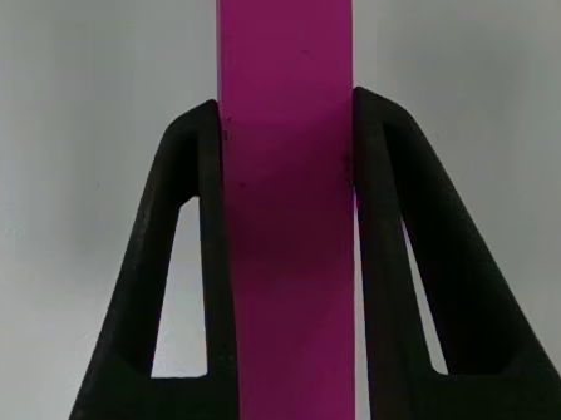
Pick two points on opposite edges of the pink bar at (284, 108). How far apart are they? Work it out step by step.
Real size ≈ 2.0 cm
Edges: (220, 109), (351, 107)
Apparent size = √((351 − 220)² + (109 − 107)²) = 131 px
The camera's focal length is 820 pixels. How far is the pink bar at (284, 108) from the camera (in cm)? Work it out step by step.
Depth = focal length × real size / apparent size = 820 × 2.0 / 131 = 12.5 cm
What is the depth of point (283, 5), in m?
0.122
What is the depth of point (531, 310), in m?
0.180
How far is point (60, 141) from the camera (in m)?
0.175
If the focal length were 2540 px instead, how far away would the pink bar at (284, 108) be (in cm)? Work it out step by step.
Depth = focal length × real size / apparent size = 2540 × 2.0 / 131 = 38.8 cm
